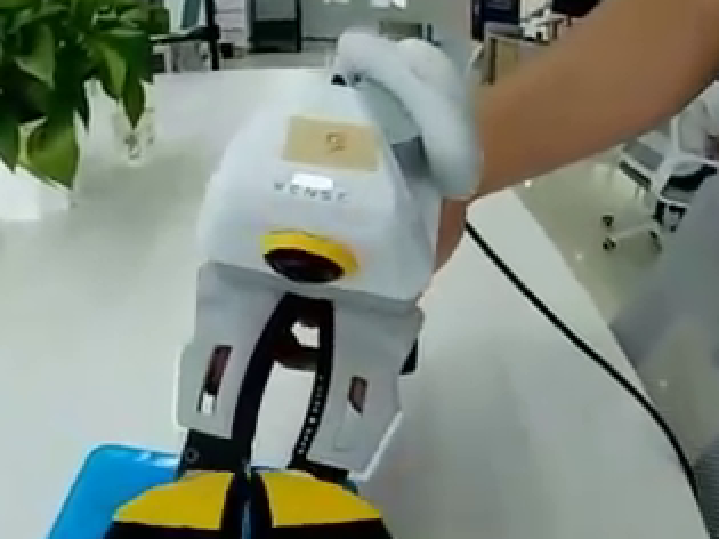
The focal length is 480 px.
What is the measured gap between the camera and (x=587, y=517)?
0.758 ft

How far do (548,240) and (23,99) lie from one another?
0.581m

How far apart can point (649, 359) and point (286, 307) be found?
1.127ft

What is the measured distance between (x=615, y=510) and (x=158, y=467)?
256 millimetres

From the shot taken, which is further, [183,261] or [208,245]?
[183,261]

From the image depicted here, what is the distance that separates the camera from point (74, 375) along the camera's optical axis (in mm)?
289

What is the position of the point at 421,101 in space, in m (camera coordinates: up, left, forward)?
(0.046, -0.019, 0.130)

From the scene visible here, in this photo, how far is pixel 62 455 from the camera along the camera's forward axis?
23.1 centimetres

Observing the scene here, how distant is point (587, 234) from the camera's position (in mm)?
2475

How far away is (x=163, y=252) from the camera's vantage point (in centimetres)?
44.6

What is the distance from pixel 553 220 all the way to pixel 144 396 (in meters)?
2.665

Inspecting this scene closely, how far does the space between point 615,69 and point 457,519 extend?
0.247 m

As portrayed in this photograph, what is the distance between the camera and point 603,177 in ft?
11.045

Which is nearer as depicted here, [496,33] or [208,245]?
[208,245]

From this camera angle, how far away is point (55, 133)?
15.78 inches

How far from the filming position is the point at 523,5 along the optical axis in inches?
211.63

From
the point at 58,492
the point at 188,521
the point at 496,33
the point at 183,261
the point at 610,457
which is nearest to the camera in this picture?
the point at 188,521

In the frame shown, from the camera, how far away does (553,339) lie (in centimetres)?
37.2

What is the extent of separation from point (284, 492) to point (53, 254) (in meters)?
0.447

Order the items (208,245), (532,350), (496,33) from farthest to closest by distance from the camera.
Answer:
(496,33) → (532,350) → (208,245)

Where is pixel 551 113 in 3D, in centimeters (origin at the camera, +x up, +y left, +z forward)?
(7.8, -10.4, 23.0)

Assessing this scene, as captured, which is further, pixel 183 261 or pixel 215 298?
pixel 183 261

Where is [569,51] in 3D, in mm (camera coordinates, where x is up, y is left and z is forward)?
(112, -119, 224)
